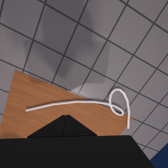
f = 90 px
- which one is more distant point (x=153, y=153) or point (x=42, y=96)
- The more distant is point (x=153, y=153).
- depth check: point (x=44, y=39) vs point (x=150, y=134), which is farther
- point (x=150, y=134)
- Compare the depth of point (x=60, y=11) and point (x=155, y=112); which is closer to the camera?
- Point (x=60, y=11) is nearer.
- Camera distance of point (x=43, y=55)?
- Its depth is about 15.0 cm.
